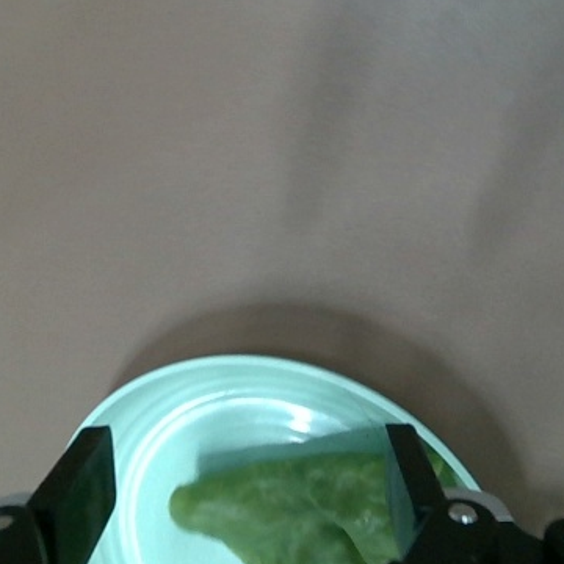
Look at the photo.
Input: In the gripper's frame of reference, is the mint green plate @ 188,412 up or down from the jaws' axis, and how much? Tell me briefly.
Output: Move the gripper 2.4 cm down.
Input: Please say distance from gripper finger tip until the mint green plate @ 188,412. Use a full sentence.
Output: Measured from the fingertips, the mint green plate @ 188,412 is 8.4 cm away.
